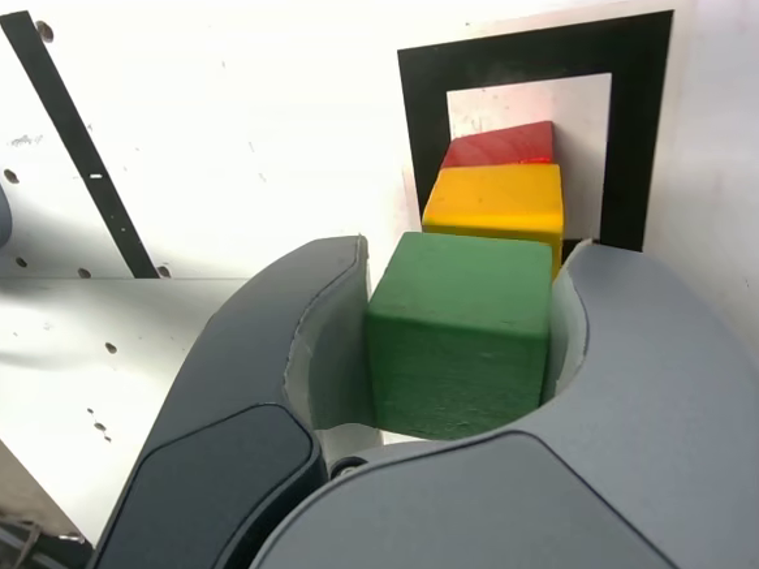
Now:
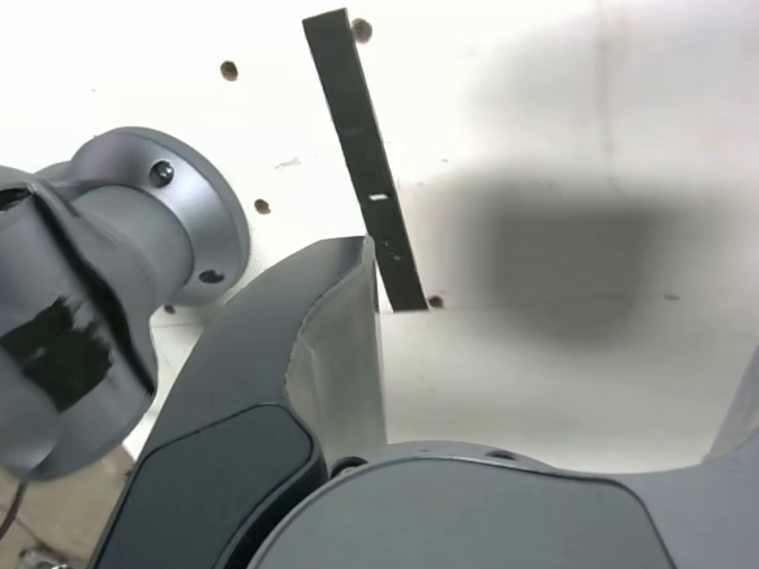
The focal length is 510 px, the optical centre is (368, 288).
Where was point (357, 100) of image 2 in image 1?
[58, 91]
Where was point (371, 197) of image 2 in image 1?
[91, 175]
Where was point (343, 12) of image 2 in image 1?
[26, 14]
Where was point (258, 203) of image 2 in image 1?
[7, 173]
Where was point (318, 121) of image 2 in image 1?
[33, 106]
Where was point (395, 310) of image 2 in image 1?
[135, 277]
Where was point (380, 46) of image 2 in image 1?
[63, 46]
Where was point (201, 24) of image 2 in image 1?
out of view
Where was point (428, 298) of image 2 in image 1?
[157, 268]
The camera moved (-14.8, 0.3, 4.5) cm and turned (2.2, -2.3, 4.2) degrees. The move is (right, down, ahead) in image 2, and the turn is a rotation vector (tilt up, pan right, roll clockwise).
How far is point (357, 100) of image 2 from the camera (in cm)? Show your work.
Same point in image 1: (58, 91)
Lens distortion: small
Without the rotation = (58, 91) rotated by (-2.2, 2.3, -4.2) degrees = (77, 139)
Disparity in x = 77 - 357 = -280 px
Pixels from centre = 77 - 368 = -291 px
Depth = (focal length * move right - pixels from centre * move ahead) / disparity = (510 * (-14.8) - (-291) * 4.5) / (-280) = (-7548 - (-1309.5)) / (-280) = -6238.5 / (-280) = 22.3 cm
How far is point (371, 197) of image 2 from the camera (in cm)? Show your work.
Same point in image 1: (91, 175)
Lens distortion: small
Without the rotation = (91, 175) rotated by (-2.2, 2.3, -4.2) degrees = (112, 217)
Disparity in x = 112 - 371 = -259 px
Pixels from centre = 112 - 368 = -256 px
Depth = (focal length * move right - pixels from centre * move ahead) / disparity = (510 * (-14.8) - (-256) * 4.5) / (-259) = (-7548 - (-1152)) / (-259) = -6396 / (-259) = 24.7 cm
